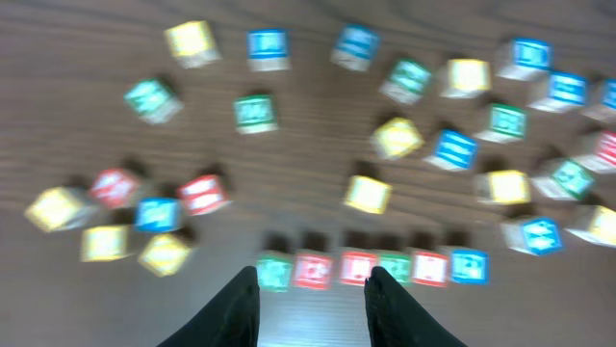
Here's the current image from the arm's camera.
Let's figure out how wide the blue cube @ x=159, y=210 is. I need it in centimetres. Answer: 3.9 centimetres
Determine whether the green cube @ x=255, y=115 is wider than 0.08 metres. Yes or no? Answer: no
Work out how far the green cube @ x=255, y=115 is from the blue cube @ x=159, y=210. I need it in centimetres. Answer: 12.9 centimetres
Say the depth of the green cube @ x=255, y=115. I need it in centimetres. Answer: 30.8 centimetres
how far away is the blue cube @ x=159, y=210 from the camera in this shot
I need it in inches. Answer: 11.6 inches
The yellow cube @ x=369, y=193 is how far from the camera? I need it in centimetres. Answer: 30.4 centimetres
